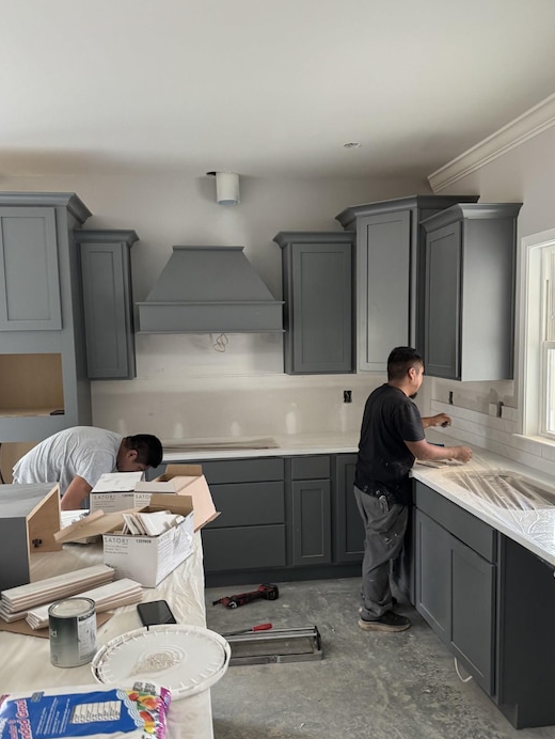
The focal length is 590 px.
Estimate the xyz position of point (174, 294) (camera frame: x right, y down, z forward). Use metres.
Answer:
(-0.68, -0.50, 3.96)

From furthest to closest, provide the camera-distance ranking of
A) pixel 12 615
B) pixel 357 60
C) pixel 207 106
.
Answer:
pixel 207 106 → pixel 357 60 → pixel 12 615

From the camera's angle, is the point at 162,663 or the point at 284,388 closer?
the point at 162,663

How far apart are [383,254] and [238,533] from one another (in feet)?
6.77

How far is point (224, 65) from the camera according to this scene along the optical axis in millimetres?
2522

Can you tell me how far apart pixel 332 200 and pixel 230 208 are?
2.52 ft

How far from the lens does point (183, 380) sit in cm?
435

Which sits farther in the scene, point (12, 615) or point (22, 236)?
point (22, 236)

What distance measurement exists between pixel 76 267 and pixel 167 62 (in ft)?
5.76

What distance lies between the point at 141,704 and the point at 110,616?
507mm

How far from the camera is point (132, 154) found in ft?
12.1

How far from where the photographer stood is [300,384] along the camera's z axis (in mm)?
4473

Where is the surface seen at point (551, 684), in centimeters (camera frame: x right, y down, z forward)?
(112, 128, 237)

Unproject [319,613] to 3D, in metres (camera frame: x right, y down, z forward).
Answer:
(0.25, 1.45, 3.45)

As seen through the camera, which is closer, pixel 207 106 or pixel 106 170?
pixel 207 106

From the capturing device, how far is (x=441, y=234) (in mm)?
3601

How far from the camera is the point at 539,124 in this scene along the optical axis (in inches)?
122

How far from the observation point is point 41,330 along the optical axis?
146 inches

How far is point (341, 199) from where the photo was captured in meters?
4.47

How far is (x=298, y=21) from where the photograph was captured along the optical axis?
7.19ft

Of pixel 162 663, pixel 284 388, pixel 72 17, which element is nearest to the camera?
pixel 162 663

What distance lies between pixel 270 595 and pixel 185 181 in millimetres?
2879

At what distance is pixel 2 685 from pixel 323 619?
2441mm
